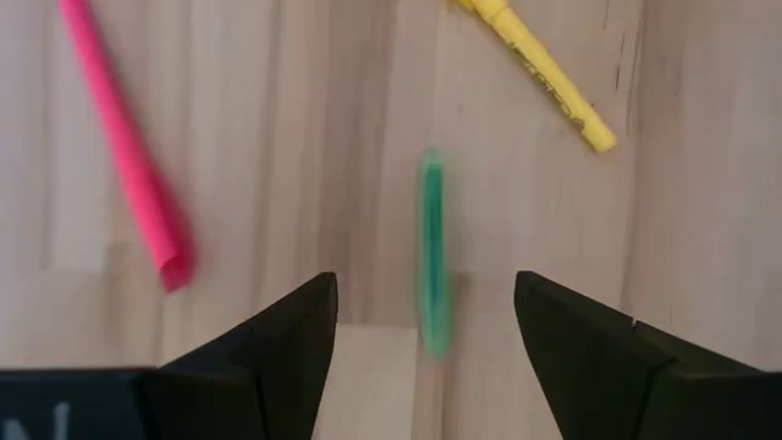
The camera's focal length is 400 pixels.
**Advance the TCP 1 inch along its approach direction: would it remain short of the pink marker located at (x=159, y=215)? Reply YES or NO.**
YES

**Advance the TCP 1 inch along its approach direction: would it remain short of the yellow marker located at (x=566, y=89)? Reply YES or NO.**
YES

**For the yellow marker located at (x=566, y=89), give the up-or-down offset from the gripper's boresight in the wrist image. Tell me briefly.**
Around 2.0 inches up, I think.

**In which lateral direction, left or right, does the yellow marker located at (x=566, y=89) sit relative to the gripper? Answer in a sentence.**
The answer is right.

